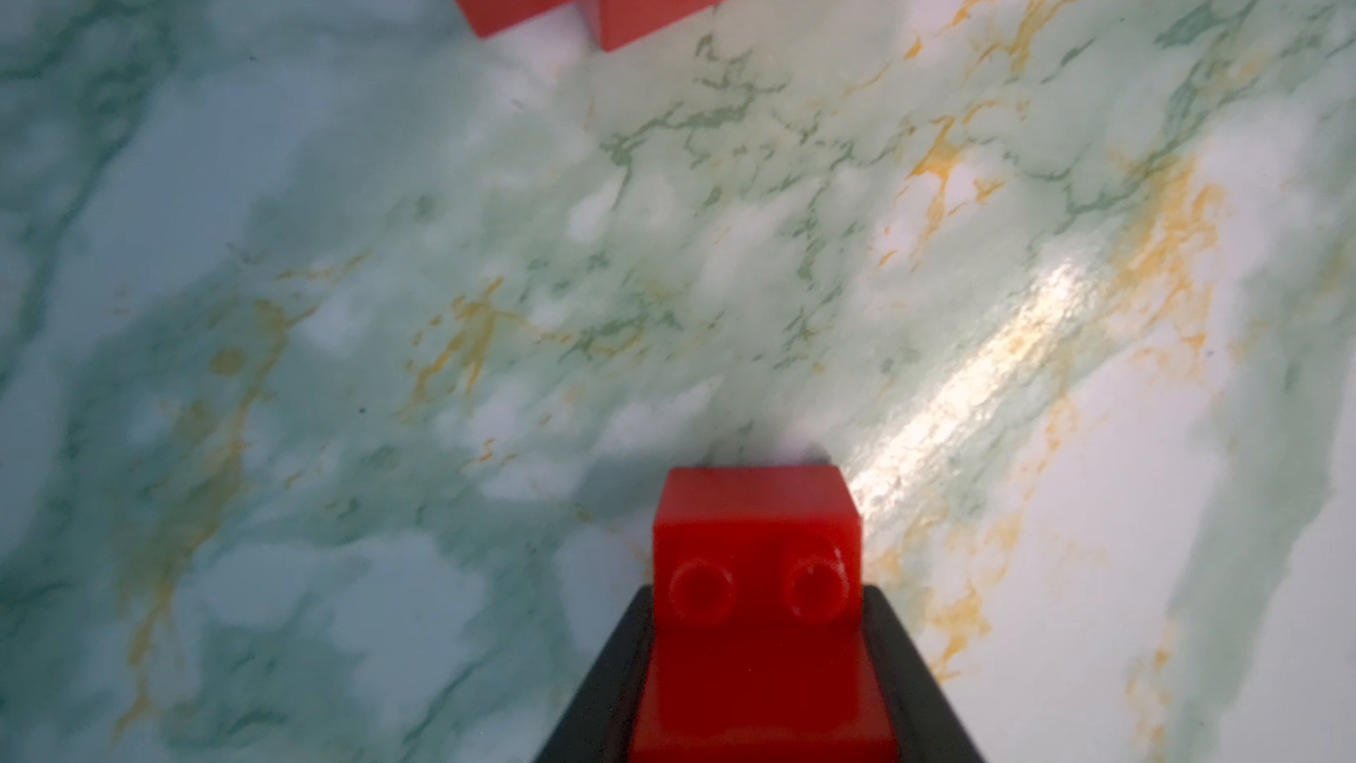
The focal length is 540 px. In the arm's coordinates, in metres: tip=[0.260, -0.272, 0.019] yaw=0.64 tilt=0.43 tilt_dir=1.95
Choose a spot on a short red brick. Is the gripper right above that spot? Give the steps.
Short red brick: pixel (755, 524)
Going straight down, the gripper lands at: (748, 616)
Error right in the image: about -0.001 m
Error up in the image: about 0.021 m
Image right, in the arm's axes = (cos(yaw), sin(yaw)) = (cos(0.64), sin(0.64)) = (0.802, 0.597)
Image up, in the arm's axes = (-sin(yaw), cos(yaw)) = (-0.597, 0.802)
Move = error right * image right + error up * image up = -0.001 * (0.802, 0.597) + 0.021 * (-0.597, 0.802) = (-0.013, 0.016) m
New position = tip + move = (0.260, -0.272) + (-0.013, 0.016) = (0.247, -0.256) m
Length of the move = sqrt((-0.013)^2 + 0.016^2) = 0.021 m
Lined up (within 0.02 m)? 0.021 >= 0.02, so no
